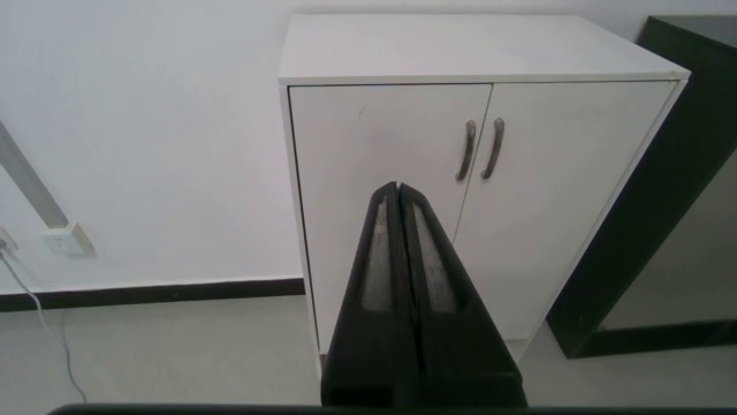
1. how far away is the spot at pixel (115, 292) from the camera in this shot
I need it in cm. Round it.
109 cm
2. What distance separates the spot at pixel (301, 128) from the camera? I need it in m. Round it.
0.48 m
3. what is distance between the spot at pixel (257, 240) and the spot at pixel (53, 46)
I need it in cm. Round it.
57 cm
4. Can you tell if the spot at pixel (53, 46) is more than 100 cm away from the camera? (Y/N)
N
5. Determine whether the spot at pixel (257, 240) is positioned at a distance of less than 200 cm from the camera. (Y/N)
Y
